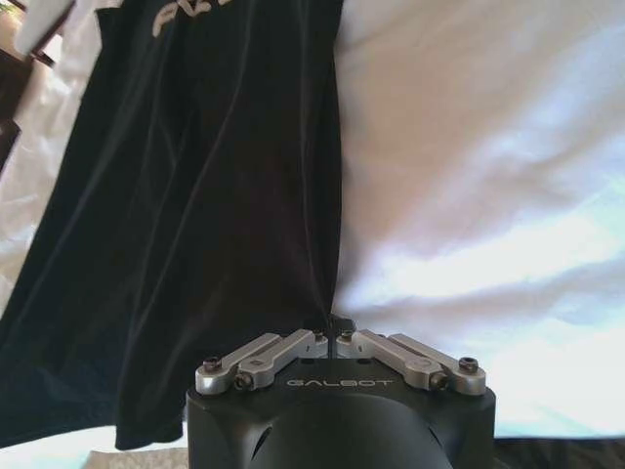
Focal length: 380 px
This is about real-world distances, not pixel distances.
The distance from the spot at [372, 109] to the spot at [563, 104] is 109 mm.
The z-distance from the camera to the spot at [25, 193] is 602 mm.
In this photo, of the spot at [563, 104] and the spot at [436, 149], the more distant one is the spot at [436, 149].
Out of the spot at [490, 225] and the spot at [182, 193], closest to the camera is the spot at [490, 225].
